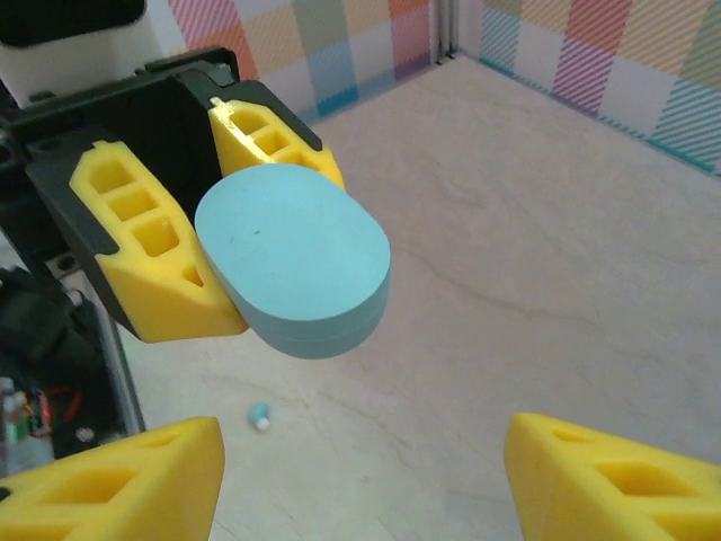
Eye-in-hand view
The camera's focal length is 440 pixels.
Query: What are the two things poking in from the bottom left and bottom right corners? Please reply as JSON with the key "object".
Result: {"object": "yellow gripper fingers"}
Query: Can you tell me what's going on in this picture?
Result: A black and yellow robot gripper holds up a smooth, rounded object over a pale, marbled surface, with checked fabric or panels behind it and another pair of yellow gripper fingers at the bottom edge.
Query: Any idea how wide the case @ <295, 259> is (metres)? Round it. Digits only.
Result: 0.04
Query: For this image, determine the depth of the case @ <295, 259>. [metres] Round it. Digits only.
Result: 0.10
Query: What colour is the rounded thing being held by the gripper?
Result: It is a light blue, slightly teal colour.
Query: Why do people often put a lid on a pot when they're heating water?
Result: A lid traps heat and steam, so the water comes to the boil faster.
